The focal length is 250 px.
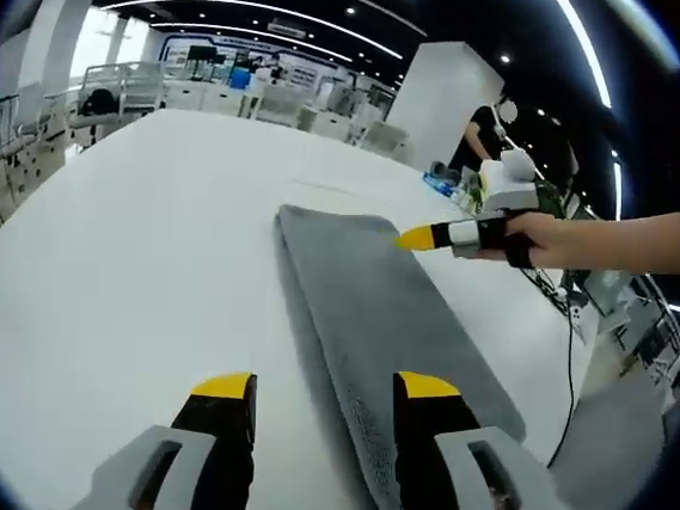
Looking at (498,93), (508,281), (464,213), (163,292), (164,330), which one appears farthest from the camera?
(498,93)

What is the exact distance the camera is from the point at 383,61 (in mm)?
4605

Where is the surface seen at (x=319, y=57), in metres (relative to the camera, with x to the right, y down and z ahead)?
(-0.446, -4.585, 4.557)

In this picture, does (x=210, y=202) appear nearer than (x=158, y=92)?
Yes

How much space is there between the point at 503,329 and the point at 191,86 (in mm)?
2859

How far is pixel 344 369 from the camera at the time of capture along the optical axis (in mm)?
172

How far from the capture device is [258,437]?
118 mm

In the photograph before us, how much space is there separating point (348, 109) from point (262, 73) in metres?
1.307

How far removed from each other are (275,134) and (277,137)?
42mm

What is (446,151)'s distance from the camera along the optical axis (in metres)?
2.831

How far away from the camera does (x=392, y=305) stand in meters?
0.252

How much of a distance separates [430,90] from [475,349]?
382.3 cm

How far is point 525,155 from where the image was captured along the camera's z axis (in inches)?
8.49

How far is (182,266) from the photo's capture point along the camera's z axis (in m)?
0.199

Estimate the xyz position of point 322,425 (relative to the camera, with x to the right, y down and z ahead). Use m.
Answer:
(-0.011, 0.113, 0.140)

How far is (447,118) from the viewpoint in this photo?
2.776m

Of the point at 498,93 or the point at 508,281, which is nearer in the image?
the point at 508,281

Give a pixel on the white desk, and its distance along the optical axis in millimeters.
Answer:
(117, 245), 179 millimeters
